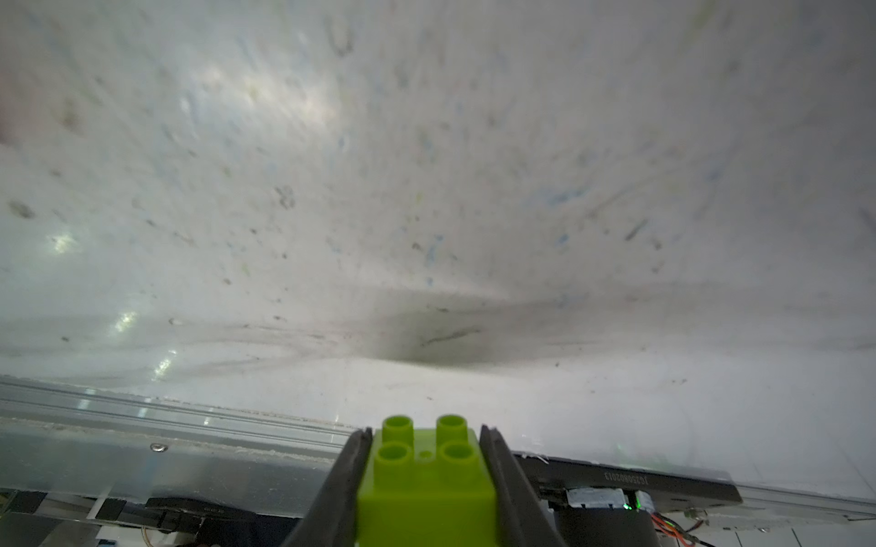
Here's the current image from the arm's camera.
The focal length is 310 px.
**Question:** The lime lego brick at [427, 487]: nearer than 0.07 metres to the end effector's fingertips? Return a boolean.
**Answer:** True

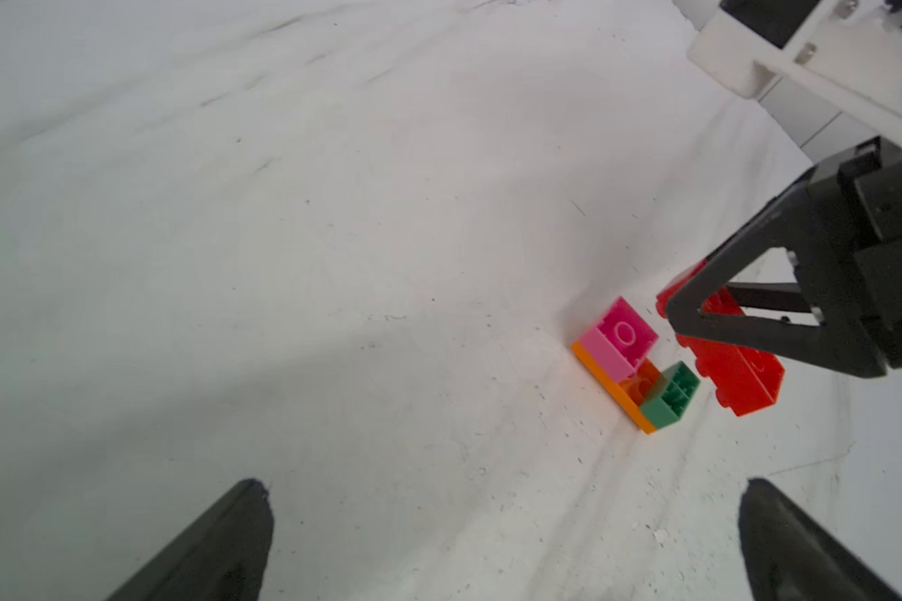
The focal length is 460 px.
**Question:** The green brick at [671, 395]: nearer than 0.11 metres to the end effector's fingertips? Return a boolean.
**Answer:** False

